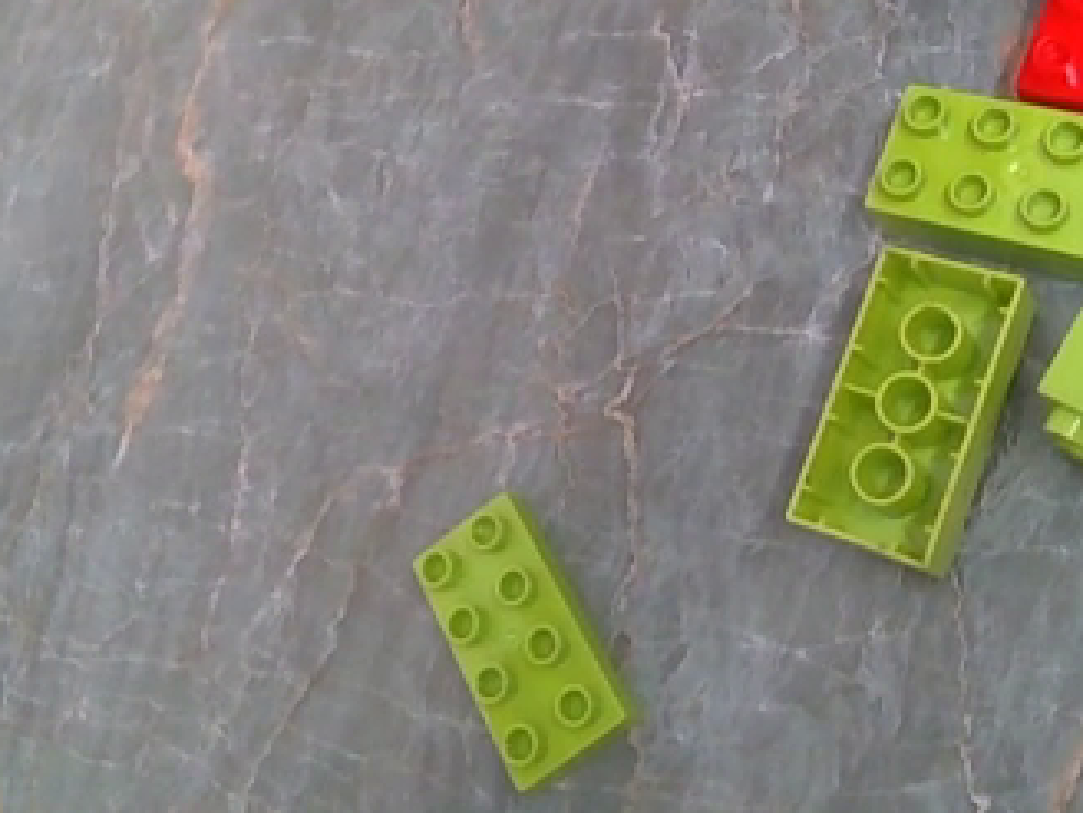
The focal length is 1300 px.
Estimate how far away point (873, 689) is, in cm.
27.9
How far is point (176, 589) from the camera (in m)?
0.368
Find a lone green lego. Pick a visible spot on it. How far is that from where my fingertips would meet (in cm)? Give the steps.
Where the fingertips would meet: at (624, 758), depth ≈ 9.4 cm
Lone green lego: at (520, 642), depth ≈ 30.6 cm
Ahead = object depth - fingertip depth = 30.6 - 9.4 = 21.2 cm
Right of the fingertips ≈ -2.2 cm
Down from the fingertips ≈ 5.1 cm
Distance = √(ahead² + right² + down²) = √(21.2² + (-2.2)² + 5.1²) = 21.9 cm
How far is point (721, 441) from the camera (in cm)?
31.2
